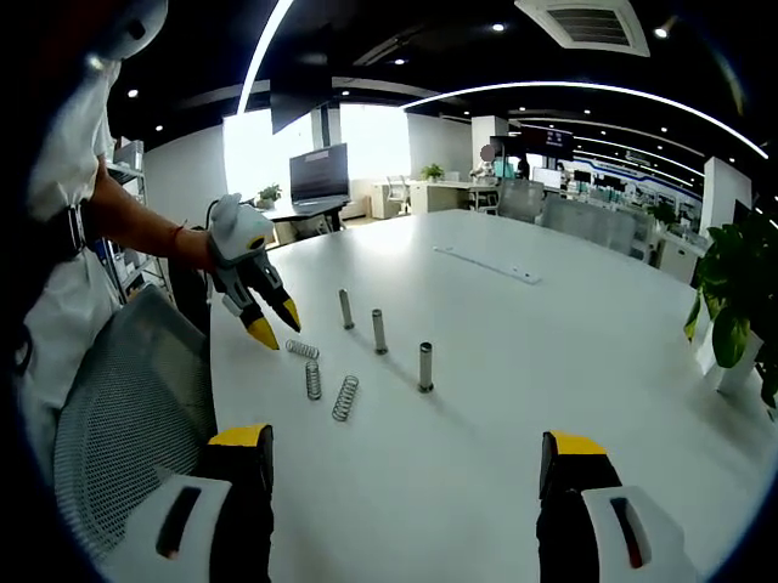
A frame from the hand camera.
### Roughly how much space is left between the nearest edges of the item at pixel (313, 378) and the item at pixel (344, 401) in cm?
2.2 cm

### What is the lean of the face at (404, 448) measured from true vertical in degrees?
90 deg

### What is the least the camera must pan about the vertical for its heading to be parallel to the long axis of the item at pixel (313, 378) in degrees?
16 deg

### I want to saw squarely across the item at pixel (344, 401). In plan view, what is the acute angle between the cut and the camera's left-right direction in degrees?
14 deg

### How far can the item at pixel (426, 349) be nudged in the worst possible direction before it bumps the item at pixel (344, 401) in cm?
6.6 cm

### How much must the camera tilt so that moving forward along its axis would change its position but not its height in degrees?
27 deg

